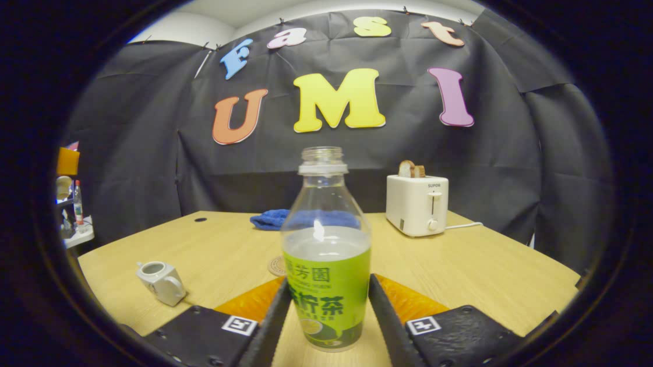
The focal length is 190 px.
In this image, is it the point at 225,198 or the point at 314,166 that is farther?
the point at 225,198

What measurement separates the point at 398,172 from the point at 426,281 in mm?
460

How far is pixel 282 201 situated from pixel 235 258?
0.412m

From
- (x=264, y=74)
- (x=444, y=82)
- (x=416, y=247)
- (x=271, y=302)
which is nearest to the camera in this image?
(x=271, y=302)

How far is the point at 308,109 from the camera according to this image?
69.8cm

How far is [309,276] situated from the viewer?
0.102 metres

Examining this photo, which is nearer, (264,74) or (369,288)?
(369,288)

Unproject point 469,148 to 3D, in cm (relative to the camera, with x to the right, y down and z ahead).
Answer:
(53.1, -16.1, 53.8)

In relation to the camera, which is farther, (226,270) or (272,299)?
(226,270)

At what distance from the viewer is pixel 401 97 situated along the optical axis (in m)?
0.601

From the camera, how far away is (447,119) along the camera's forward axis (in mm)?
547

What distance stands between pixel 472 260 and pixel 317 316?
327mm

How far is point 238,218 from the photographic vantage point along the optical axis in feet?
2.192

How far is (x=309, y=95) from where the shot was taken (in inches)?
27.45

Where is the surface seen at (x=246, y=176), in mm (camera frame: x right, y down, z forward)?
(-348, -39, 760)

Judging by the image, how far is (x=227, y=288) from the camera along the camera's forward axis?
0.732 feet

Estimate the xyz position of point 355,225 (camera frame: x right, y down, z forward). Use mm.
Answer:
(18, 30, 114)

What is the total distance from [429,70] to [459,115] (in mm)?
252

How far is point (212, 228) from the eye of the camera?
536 millimetres

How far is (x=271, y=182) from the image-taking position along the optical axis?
735mm

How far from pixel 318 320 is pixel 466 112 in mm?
808

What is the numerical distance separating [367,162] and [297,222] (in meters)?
0.565

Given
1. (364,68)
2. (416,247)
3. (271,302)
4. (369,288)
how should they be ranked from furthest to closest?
(364,68), (416,247), (369,288), (271,302)
